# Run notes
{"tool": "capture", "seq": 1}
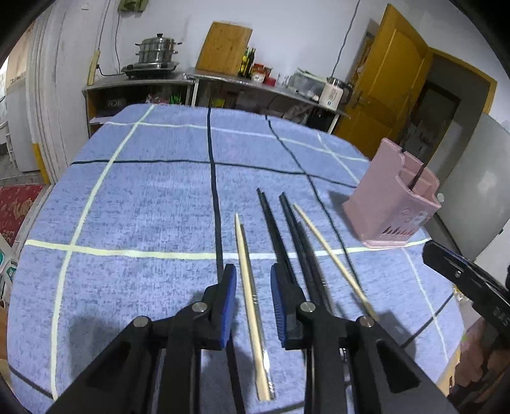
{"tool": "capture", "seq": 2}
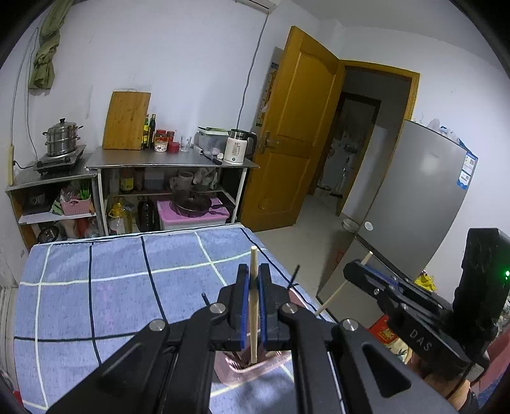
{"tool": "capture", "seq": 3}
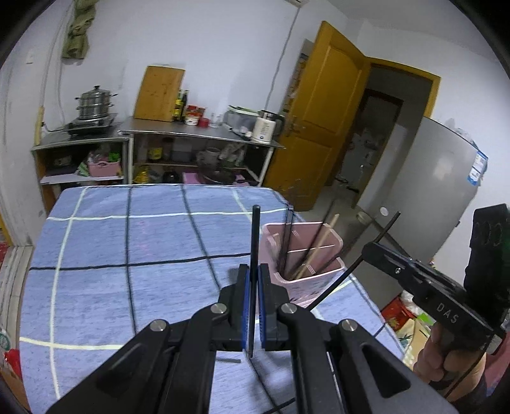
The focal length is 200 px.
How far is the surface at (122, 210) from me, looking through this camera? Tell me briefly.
Around 0.421m.
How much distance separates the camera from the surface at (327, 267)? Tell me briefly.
Roughly 0.363m from the viewpoint.
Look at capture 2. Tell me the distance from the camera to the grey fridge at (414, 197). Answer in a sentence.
It's 0.771m away.
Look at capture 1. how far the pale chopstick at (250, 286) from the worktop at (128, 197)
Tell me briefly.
0.175m
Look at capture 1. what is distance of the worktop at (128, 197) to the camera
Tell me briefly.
Approximately 0.201m.
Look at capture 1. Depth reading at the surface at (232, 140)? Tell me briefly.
Close to 0.365m.
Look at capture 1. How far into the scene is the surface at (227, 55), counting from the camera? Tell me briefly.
1.075m, roughly.
